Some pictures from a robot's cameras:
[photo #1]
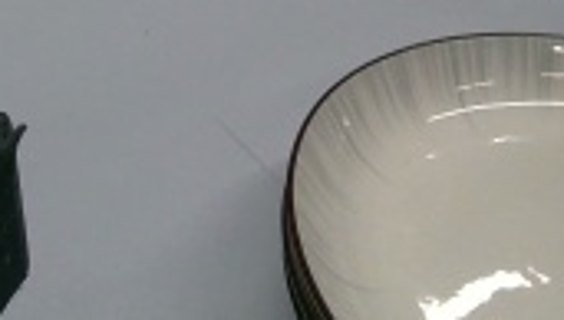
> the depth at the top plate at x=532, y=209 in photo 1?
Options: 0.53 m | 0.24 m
0.24 m
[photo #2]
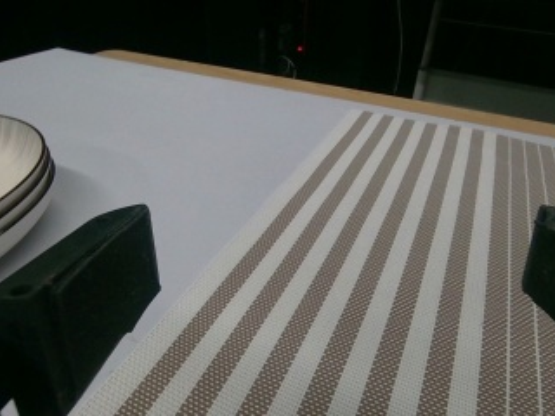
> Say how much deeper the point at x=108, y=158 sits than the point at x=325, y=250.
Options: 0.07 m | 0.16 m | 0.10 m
0.10 m
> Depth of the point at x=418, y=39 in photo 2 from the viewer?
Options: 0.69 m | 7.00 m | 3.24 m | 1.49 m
1.49 m
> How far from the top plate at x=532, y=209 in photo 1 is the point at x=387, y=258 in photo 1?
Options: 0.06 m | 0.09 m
0.06 m
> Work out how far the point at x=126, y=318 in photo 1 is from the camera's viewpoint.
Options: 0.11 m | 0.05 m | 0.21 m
0.21 m
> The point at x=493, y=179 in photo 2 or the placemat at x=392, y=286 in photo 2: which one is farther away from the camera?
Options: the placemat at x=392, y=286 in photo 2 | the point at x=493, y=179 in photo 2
the point at x=493, y=179 in photo 2
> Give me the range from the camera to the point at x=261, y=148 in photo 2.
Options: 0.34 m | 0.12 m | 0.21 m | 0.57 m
0.34 m
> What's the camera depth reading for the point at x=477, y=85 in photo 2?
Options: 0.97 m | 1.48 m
1.48 m
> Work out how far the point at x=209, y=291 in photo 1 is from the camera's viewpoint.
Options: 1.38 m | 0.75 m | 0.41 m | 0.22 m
0.22 m
